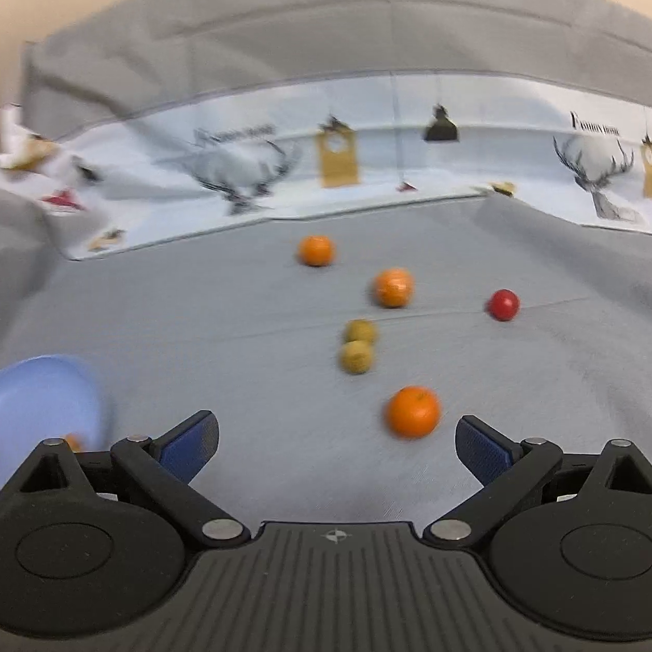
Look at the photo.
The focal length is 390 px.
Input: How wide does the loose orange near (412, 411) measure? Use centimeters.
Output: 4 cm
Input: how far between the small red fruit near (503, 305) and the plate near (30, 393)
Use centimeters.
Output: 48 cm
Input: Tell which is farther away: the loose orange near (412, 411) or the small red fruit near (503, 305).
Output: the small red fruit
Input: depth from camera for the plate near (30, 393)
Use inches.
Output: 11 in
